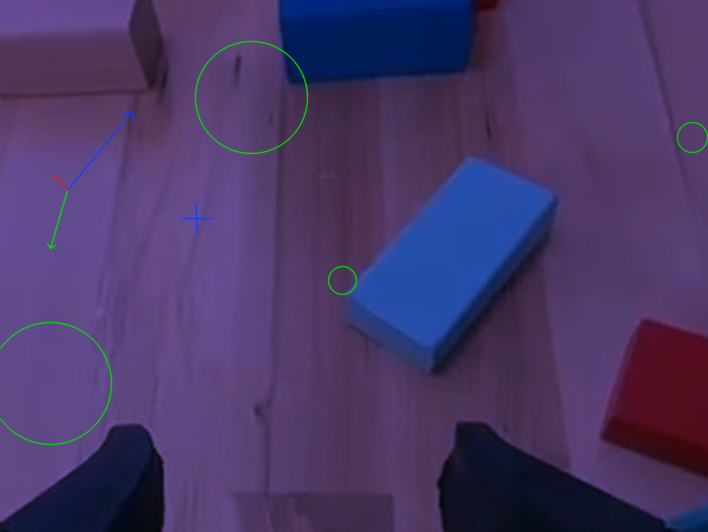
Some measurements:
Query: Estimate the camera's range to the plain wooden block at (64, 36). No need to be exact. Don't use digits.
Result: Twenty-seven centimetres
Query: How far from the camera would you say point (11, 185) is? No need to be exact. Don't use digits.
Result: Twenty-seven centimetres
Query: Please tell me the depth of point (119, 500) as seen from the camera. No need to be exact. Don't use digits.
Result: Eight centimetres
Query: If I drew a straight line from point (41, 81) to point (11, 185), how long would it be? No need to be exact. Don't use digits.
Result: Four centimetres
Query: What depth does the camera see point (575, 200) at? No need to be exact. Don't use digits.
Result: Twenty-six centimetres
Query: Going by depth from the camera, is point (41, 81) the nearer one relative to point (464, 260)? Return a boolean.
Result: False
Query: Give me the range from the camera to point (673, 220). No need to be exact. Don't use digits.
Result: Twenty-five centimetres
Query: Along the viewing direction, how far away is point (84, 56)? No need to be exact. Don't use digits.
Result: Twenty-seven centimetres
